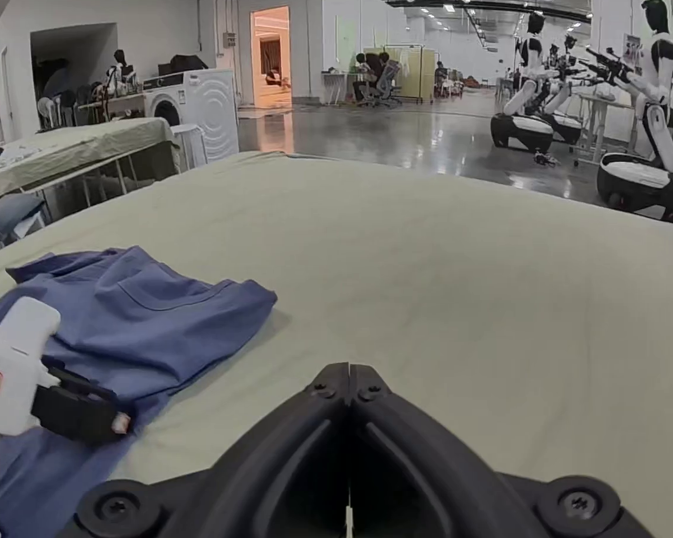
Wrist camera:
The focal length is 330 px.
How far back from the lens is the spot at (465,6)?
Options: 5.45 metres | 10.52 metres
5.45 metres
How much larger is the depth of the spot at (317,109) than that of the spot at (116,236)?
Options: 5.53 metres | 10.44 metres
5.53 metres
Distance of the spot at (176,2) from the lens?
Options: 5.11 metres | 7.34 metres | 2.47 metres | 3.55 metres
5.11 metres
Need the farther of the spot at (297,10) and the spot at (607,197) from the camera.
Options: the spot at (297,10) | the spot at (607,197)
the spot at (297,10)
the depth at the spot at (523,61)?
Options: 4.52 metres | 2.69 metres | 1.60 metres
2.69 metres
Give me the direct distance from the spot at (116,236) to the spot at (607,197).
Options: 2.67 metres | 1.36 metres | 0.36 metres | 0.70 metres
2.67 metres
